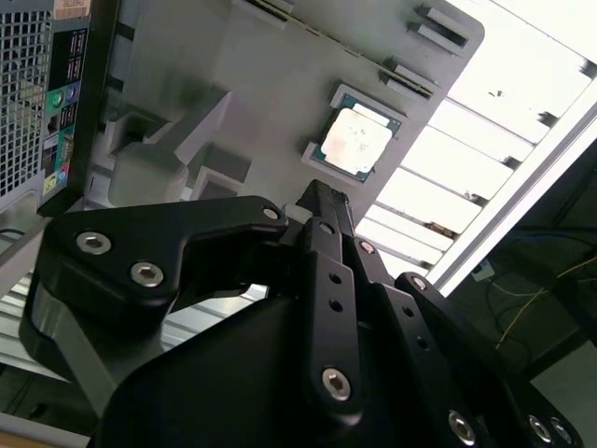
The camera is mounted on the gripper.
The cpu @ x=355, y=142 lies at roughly 27 cm from the camera.
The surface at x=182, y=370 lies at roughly 6 cm from the camera.
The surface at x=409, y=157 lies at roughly 30 cm from the camera.
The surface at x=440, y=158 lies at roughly 30 cm from the camera.
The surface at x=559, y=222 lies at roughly 120 cm from the camera.
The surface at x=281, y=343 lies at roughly 8 cm from the camera.
